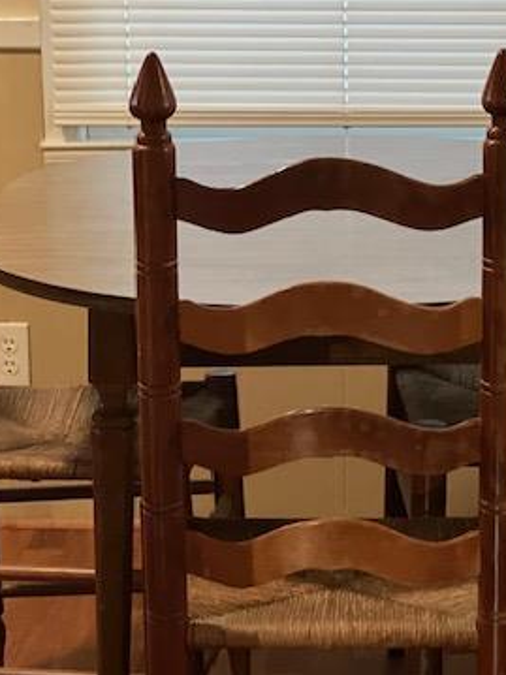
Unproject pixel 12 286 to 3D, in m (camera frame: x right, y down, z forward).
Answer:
(-0.30, -0.06, 2.29)

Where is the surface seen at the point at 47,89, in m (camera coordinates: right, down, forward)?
(-0.37, -0.45, 3.36)

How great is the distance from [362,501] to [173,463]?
1570 mm

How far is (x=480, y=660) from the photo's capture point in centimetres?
201

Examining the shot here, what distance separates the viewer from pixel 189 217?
1.92 metres

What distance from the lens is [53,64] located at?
3353 mm

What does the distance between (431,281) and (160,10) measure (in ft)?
4.16

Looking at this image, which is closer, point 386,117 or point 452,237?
point 452,237

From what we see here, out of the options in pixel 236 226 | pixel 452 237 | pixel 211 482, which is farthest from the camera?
pixel 211 482

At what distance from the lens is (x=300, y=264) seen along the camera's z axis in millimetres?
2346

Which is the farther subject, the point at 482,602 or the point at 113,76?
the point at 113,76

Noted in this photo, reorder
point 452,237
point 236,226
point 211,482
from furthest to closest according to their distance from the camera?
point 211,482
point 452,237
point 236,226

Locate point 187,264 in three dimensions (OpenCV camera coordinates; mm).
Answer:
(-83, -93, 2337)

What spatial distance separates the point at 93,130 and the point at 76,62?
0.43 ft

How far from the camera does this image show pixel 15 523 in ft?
11.9

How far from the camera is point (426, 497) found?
2.53 meters

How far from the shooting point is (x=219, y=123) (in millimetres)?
3362

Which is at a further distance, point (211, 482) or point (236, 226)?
point (211, 482)

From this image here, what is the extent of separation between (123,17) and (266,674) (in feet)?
3.96

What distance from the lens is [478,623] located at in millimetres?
2009

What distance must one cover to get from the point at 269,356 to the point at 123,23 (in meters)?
1.26

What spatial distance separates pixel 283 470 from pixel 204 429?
1.55 meters

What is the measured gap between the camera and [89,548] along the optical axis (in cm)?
351
